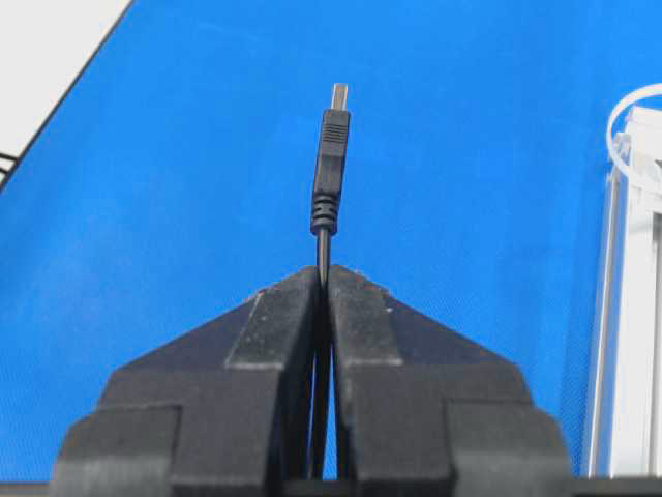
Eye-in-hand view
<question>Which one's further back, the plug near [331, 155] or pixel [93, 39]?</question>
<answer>Pixel [93, 39].</answer>
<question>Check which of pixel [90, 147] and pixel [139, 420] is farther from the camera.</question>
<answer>Pixel [90, 147].</answer>
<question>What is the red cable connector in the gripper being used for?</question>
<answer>The cable connector held in the gripper is black rather than red, and its use is not evident from the image.</answer>
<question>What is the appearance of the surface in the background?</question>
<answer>The background is a plain blue surface with a fine texture.</answer>
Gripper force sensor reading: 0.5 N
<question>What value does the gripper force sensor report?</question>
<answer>The gripper force sensor reports 0.5 N.</answer>
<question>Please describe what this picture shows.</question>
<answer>The picture shows a dark gripper holding a cable with a small metal-tipped connector, with white and clear objects visible near the edges.</answer>
